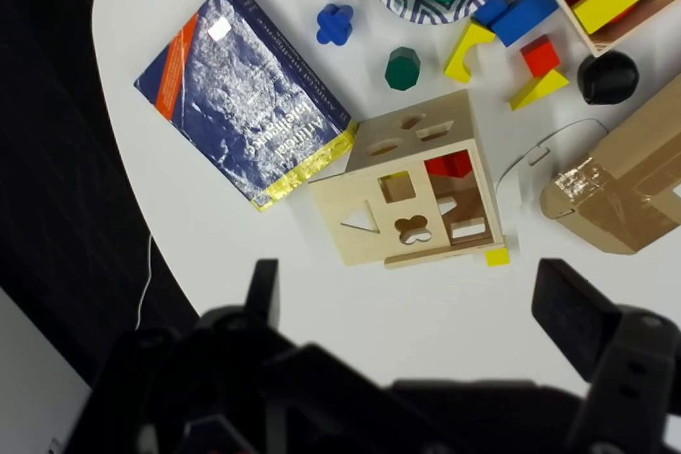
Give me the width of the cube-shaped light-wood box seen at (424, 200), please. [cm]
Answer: approx. 19.2 centimetres
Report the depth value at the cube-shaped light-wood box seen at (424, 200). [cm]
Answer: approx. 52.8 centimetres
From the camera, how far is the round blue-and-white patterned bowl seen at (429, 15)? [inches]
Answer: approx. 20.0 inches
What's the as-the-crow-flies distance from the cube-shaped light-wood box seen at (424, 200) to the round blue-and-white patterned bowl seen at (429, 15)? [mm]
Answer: approx. 198 millimetres
